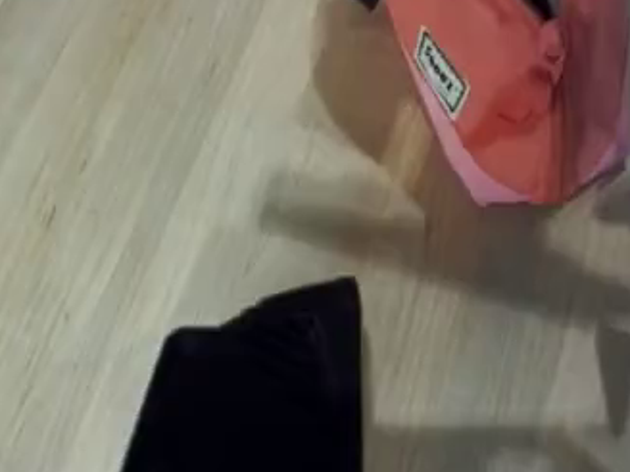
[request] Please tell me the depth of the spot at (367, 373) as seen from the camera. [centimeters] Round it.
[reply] 29 centimeters.
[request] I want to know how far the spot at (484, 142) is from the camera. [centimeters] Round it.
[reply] 28 centimeters.
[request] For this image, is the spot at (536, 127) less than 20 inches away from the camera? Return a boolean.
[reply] True
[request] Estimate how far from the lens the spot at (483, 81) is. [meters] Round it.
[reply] 0.26 meters.
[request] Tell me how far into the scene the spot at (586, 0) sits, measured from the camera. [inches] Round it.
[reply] 9 inches.
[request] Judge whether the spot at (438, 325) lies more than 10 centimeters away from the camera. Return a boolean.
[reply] True
